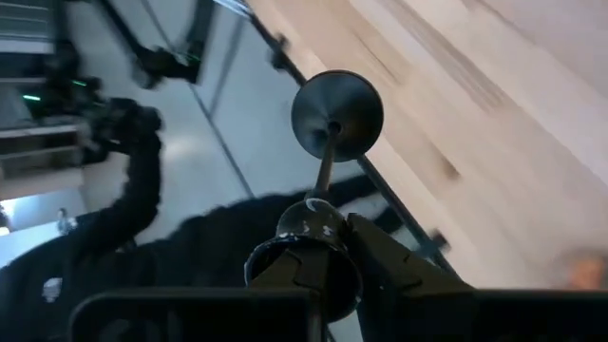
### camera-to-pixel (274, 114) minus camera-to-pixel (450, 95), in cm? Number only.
198.5

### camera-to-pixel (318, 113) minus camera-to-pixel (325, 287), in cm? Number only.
8.9

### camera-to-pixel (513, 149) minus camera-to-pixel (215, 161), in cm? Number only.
-307.0

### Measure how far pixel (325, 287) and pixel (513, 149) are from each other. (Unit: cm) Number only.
35.1

